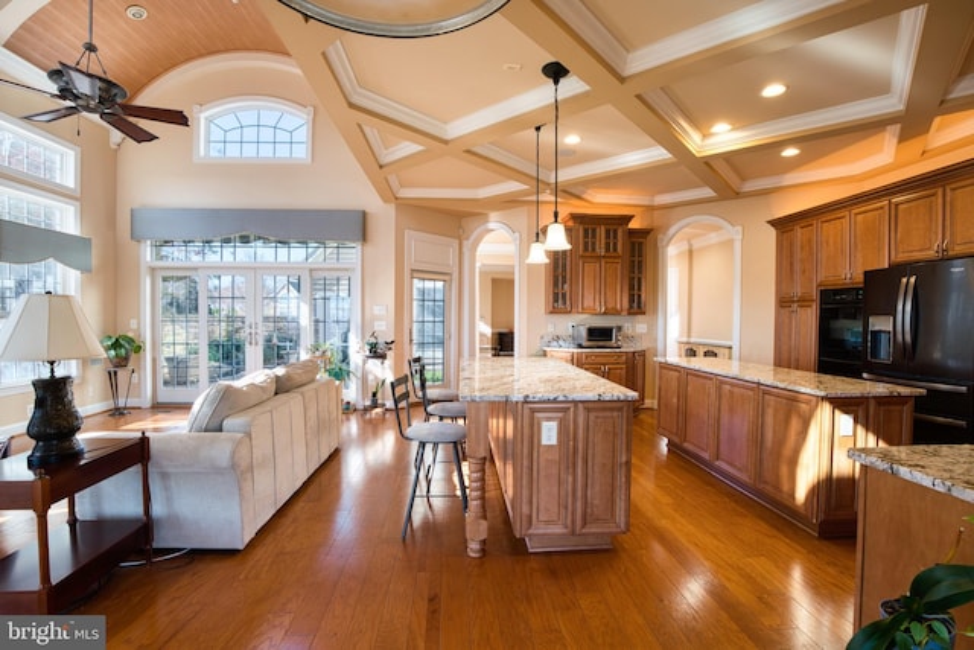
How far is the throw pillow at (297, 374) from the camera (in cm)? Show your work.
Opposite edges: (275, 382), (319, 368)
Real span: about 36.7 cm
Apparent span = sqrt((319 - 275)^2 + (382 - 368)^2) = 46 px
Focal length: about 440 px
Depth = focal length * real span / apparent span = 440 * 36.7 / 46 = 351.0 cm
